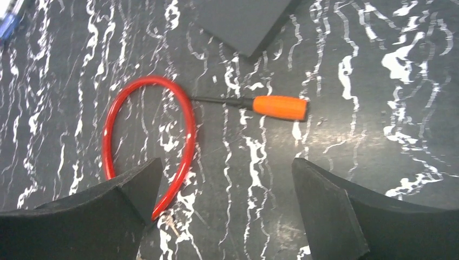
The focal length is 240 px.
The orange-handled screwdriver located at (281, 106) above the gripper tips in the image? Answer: Yes.
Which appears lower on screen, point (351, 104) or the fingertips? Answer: The fingertips.
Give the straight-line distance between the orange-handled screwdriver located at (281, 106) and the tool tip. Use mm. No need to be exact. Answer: Around 146 mm.
